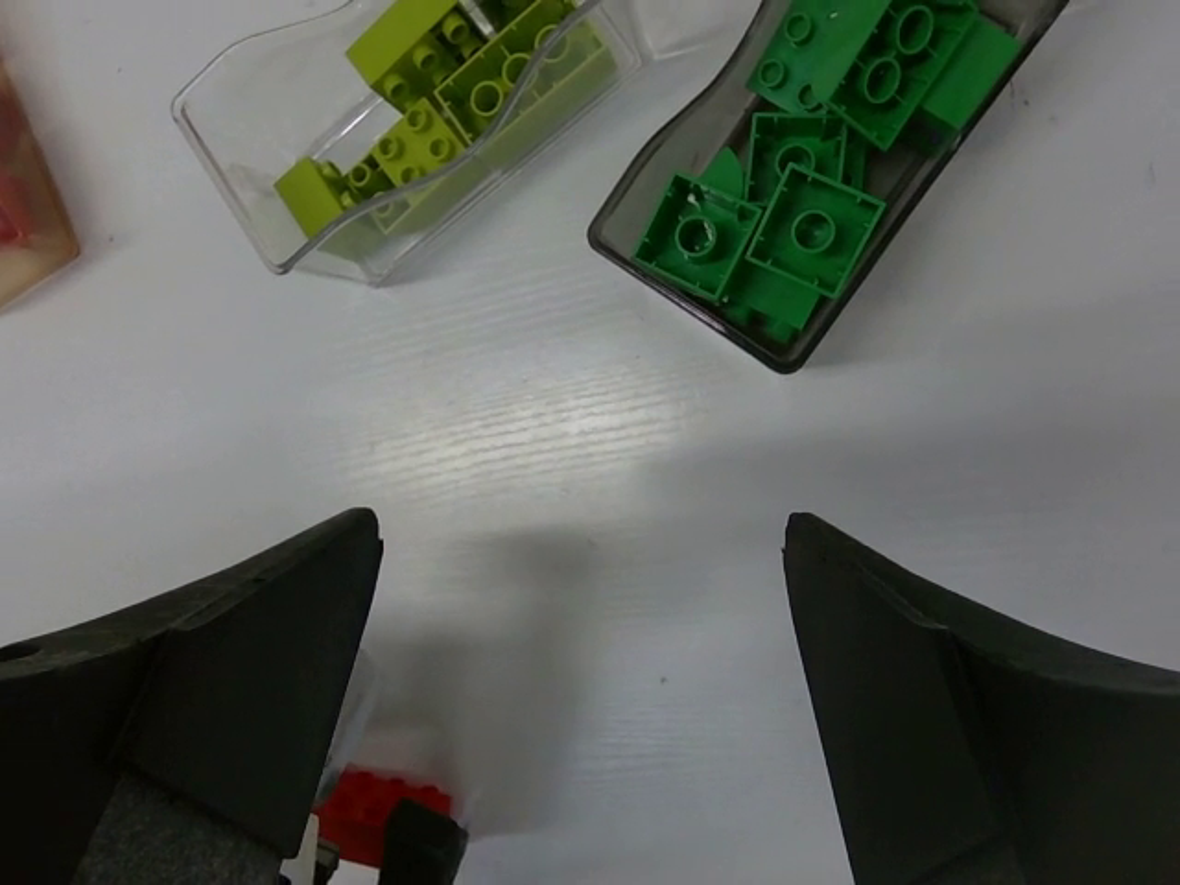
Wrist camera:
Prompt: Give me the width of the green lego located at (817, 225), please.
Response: 3.2 centimetres

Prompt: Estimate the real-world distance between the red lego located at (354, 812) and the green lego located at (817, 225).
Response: 29.2 centimetres

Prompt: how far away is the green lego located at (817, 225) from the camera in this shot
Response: 22.7 centimetres

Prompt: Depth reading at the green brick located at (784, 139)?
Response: 24.9 centimetres

